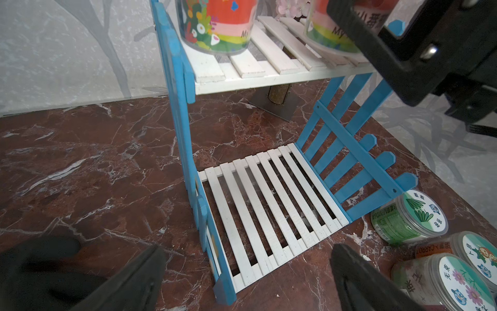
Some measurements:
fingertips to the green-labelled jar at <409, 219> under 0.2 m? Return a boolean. False
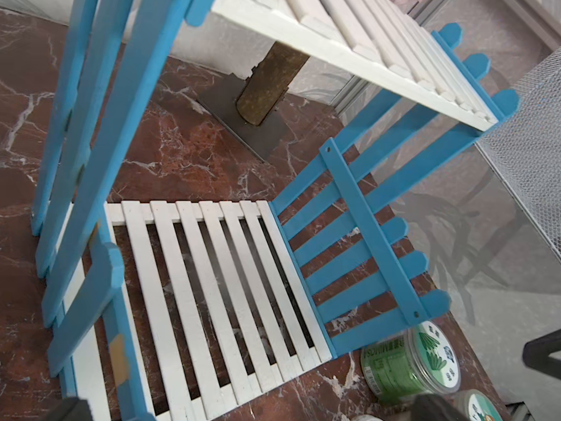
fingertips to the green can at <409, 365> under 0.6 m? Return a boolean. True
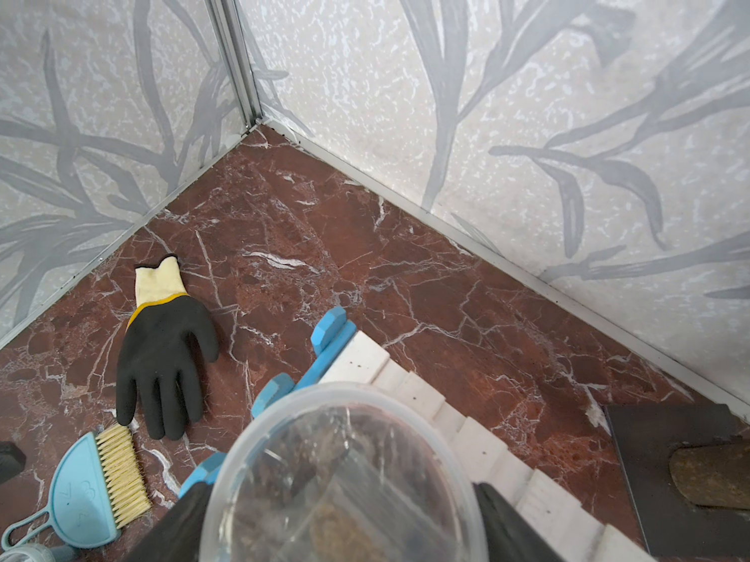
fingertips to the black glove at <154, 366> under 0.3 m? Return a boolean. False
